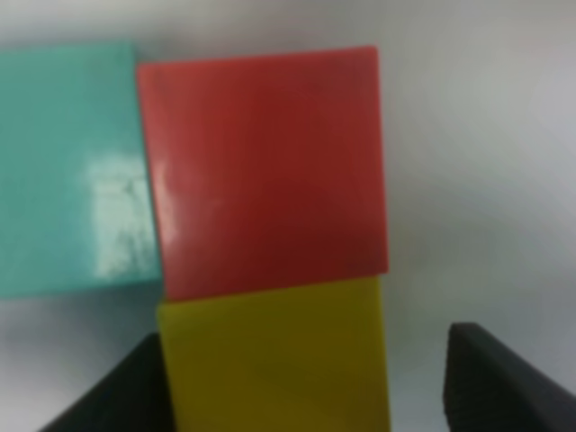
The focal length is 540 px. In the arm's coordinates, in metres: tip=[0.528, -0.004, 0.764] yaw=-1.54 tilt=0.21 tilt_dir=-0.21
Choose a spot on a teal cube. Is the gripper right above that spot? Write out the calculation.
Teal cube: pixel (73, 166)
Going straight down, the gripper lands at: (307, 358)
Error right in the image ≈ -0.043 m
Error up in the image ≈ 0.043 m
Image right, in the arm's axes = (cos(yaw), sin(yaw)) = (cos(-1.54), sin(-1.54)) = (0.031, -1.000)
Image up, in the arm's axes = (-sin(yaw), cos(yaw)) = (1.000, 0.031)
Move = error right × image right + error up × image up = -0.043 × (0.031, -1.000) + 0.043 × (1.000, 0.031) = (0.042, 0.044) m
New position = tip + move = (0.528, -0.004) + (0.042, 0.044) = (0.570, 0.040) m
Length of the move = √(0.042² + 0.044²) = 0.061 m
Lined up (within 0.02 m)? 0.061 ≥ 0.02, so no
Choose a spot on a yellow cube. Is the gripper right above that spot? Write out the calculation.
Yellow cube: pixel (274, 355)
Going straight down, the gripper lands at: (307, 358)
Error right in the image ≈ -0.008 m
Error up in the image ≈ 0.009 m
Image right, in the arm's axes = (cos(yaw), sin(yaw)) = (cos(-1.54), sin(-1.54)) = (0.031, -1.000)
Image up, in the arm's axes = (-sin(yaw), cos(yaw)) = (1.000, 0.031)
Move = error right × image right + error up × image up = -0.008 × (0.031, -1.000) + 0.009 × (1.000, 0.031) = (0.009, 0.008) m
New position = tip + move = (0.528, -0.004) + (0.009, 0.008) = (0.537, 0.004) m
Length of the move = √(0.009² + 0.008²) = 0.012 m
Lined up (within 0.02 m)? 0.012 < 0.02, so yes
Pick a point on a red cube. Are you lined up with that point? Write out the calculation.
Red cube: pixel (265, 166)
Going straight down, the gripper lands at: (307, 358)
Error right in the image ≈ -0.009 m
Error up in the image ≈ 0.043 m
Image right, in the arm's axes = (cos(yaw), sin(yaw)) = (cos(-1.54), sin(-1.54)) = (0.031, -1.000)
Image up, in the arm's axes = (-sin(yaw), cos(yaw)) = (1.000, 0.031)
Move = error right × image right + error up × image up = -0.009 × (0.031, -1.000) + 0.043 × (1.000, 0.031) = (0.043, 0.010) m
New position = tip + move = (0.528, -0.004) + (0.043, 0.010) = (0.571, 0.006) m
Length of the move = √(0.043² + 0.010²) = 0.044 m
Lined up (within 0.02 m)? 0.044 ≥ 0.02, so no
